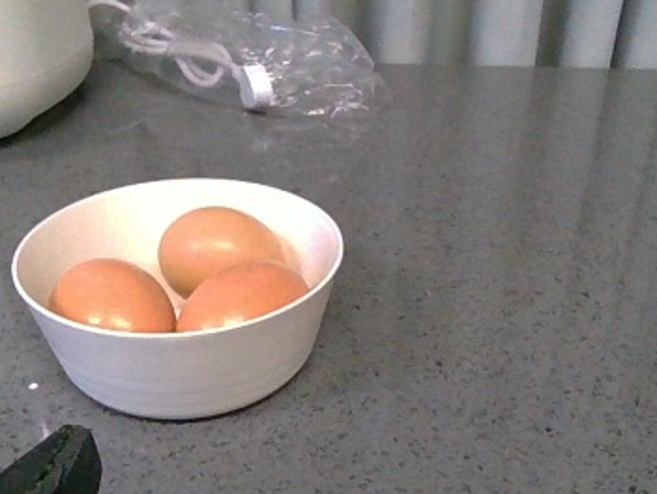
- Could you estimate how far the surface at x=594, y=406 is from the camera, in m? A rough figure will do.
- 0.27 metres
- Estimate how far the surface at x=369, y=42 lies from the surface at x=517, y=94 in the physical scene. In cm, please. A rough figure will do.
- 17 centimetres
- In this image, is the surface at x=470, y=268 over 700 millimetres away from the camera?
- Nope
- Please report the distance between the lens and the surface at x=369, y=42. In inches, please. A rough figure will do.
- 28 inches
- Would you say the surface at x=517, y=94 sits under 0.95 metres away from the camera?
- Yep
